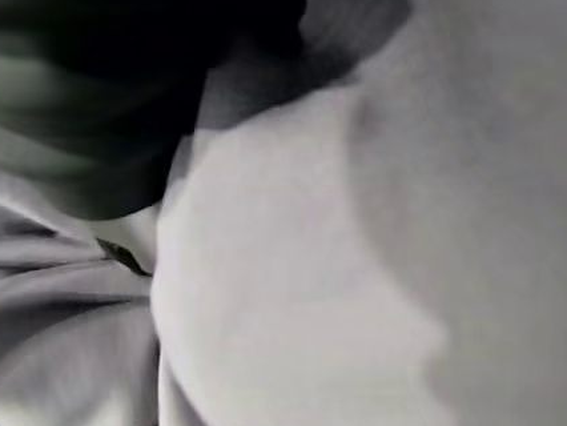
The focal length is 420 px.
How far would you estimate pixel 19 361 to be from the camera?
0.273ft

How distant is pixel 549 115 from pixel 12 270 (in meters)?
0.104

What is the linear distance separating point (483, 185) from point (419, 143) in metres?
0.011

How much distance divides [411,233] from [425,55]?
0.108ft

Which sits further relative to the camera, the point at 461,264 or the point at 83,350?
the point at 83,350

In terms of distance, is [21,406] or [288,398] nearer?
[288,398]

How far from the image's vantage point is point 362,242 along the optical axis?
59 mm

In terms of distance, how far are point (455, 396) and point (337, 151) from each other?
36 mm

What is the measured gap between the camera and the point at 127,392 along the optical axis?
0.267 feet

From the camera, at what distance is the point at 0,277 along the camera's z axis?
8.9cm

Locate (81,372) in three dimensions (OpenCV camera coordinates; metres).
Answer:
(-0.038, 0.030, 0.081)

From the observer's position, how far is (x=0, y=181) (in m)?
0.079

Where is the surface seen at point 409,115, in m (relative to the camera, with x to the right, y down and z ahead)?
(0.020, -0.016, 0.066)

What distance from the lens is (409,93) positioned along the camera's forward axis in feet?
0.222

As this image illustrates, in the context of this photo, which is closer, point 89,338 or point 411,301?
point 411,301

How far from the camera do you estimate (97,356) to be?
0.081 meters

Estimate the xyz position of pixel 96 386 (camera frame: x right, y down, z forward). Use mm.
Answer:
(-35, 32, 81)

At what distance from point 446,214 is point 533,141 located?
21mm

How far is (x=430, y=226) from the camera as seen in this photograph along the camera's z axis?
0.192 feet

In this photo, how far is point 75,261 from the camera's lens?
0.086 metres
